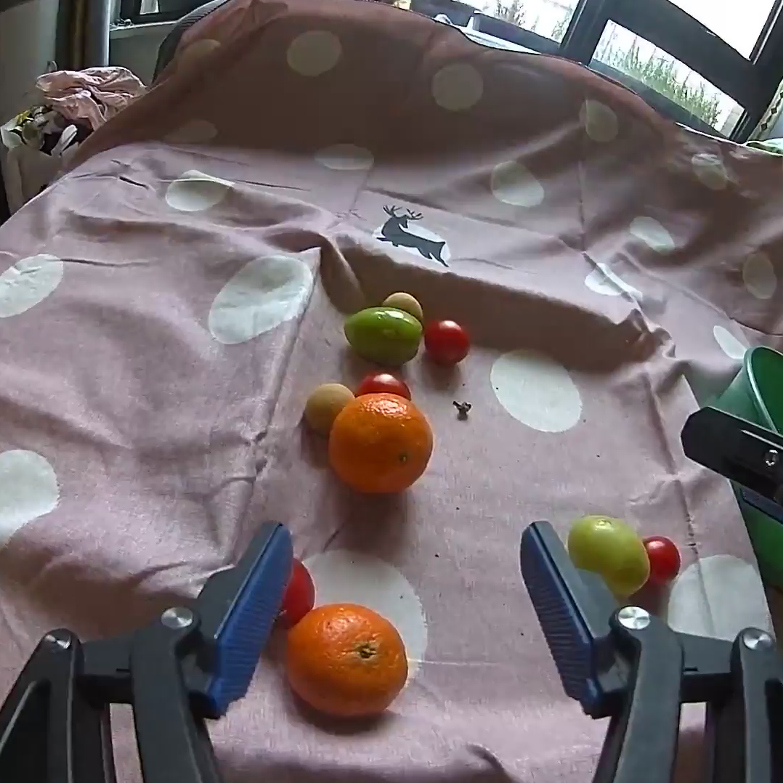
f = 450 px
**Suppose a radar at the camera lens pinged once. Would the echo off the orange at 381,438 arrive after the echo off the red tomato at 446,343?**
no

**First claim: the orange at 381,438 is nearer the camera than the red tomato at 446,343. Second claim: the red tomato at 446,343 is nearer the camera than the orange at 381,438. Which is false, the first claim or the second claim?**
the second claim

